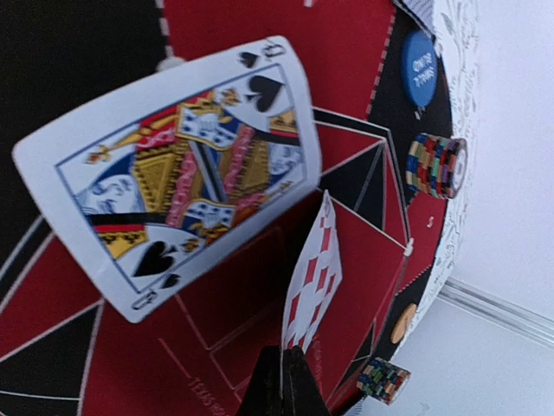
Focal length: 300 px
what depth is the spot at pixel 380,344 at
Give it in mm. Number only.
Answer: 253
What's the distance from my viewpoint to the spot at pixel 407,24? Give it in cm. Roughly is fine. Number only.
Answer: 13
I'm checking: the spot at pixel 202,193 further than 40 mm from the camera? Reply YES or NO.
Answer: YES
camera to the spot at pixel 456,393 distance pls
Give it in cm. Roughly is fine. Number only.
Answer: 31
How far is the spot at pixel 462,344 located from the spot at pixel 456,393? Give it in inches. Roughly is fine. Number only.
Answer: 3
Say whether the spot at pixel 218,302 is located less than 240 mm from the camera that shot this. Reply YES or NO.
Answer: YES
